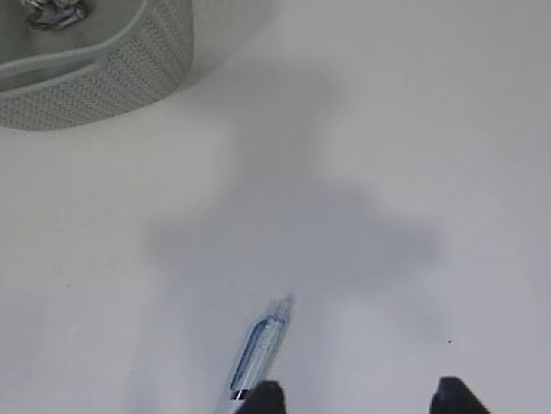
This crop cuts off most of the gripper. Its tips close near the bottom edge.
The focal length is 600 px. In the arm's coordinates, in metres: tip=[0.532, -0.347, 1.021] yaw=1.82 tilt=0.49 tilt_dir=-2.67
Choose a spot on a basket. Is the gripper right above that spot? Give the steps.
Basket: at (31, 80)
Spot straight below the gripper: (390, 332)
Offset right in the image ≈ -0.177 m
Offset up in the image ≈ 0.131 m
Image right, in the arm's axes = (cos(yaw), sin(yaw)) = (cos(1.82), sin(1.82)) = (-0.247, 0.969)
Image up, in the arm's axes = (-sin(yaw), cos(yaw)) = (-0.969, -0.247)
Move = offset right × image right + offset up × image up = -0.177 × (-0.247, 0.969) + 0.131 × (-0.969, -0.247) = (-0.083, -0.204) m
Target = tip + move = (0.532, -0.347) + (-0.083, -0.204) = (0.449, -0.551) m
Distance to move = √((-0.083)² + (-0.204)²) = 0.220 m
Lined up (within 0.02 m)? 0.220 ≥ 0.02, so no
